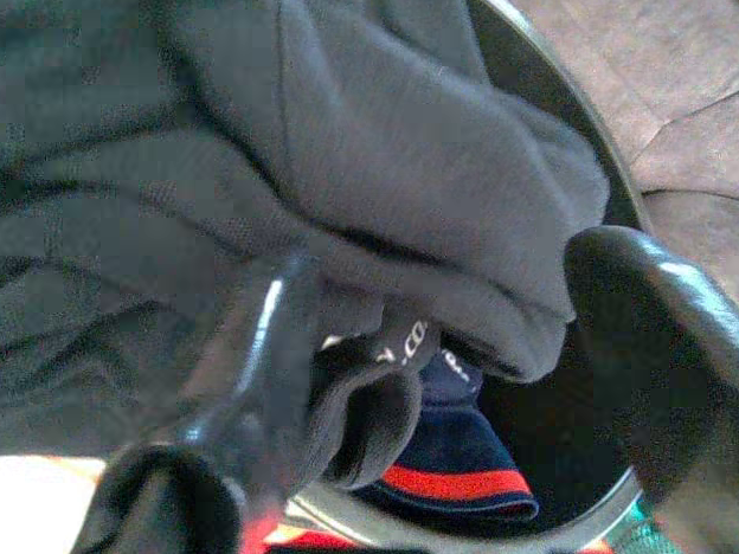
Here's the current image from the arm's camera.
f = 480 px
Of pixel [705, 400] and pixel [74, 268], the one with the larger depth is pixel [74, 268].
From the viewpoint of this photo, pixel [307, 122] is 11 cm away.
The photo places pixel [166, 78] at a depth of 10 cm.
